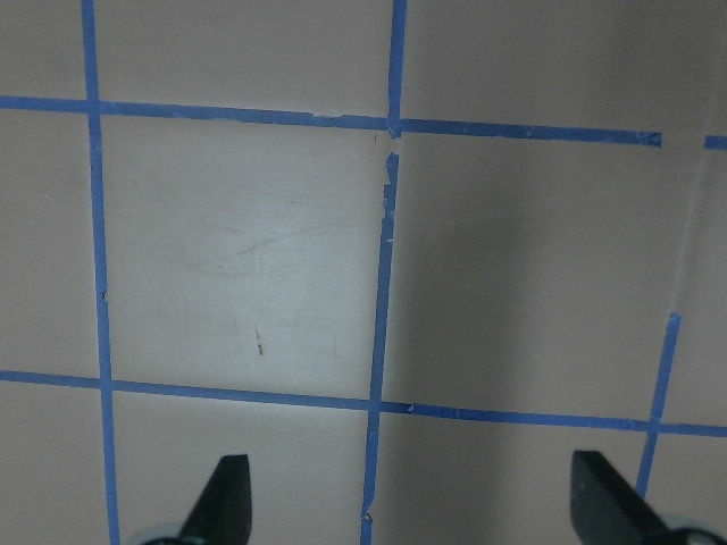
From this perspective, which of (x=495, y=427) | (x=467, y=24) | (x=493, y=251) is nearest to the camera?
(x=467, y=24)

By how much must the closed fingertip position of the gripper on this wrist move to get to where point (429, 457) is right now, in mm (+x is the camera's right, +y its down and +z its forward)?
(44, 106, 311)

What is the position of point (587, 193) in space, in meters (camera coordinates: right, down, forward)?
(0.173, -0.064, 0.413)

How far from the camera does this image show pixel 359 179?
1.376ft

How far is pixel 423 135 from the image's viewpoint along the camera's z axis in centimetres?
40.9

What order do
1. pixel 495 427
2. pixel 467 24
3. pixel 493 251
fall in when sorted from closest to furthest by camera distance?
1. pixel 467 24
2. pixel 493 251
3. pixel 495 427

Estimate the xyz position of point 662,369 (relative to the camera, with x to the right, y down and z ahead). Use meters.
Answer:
(0.249, 0.080, 0.442)

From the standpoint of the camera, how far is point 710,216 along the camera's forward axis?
412 millimetres

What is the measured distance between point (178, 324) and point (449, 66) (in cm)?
30.6

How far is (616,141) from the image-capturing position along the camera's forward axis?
40.3cm

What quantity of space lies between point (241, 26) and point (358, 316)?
0.244 meters

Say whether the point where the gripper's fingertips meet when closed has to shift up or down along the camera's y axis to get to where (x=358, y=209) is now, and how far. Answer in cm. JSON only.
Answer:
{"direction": "up", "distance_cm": 11.0}

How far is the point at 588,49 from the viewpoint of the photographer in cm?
38.9

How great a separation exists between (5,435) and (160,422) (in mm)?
151

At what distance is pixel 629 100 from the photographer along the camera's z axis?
39.6 centimetres

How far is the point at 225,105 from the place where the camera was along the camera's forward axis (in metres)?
0.411

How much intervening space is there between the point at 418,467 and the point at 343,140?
29.2 centimetres

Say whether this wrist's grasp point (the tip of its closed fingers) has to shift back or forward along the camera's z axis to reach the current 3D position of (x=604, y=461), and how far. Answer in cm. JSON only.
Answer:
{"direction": "back", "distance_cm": 2.4}

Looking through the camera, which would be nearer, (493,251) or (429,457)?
(493,251)

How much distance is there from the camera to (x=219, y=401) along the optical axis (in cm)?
46.9

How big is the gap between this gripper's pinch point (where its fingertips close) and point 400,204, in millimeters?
286

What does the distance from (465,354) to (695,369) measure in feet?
0.632

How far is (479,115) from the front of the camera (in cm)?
40.4

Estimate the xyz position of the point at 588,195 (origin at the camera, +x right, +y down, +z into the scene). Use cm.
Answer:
(17.4, -6.2, 41.3)

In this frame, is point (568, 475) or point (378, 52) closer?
point (378, 52)

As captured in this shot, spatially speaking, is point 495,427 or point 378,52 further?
point 495,427

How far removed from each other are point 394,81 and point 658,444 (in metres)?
0.380
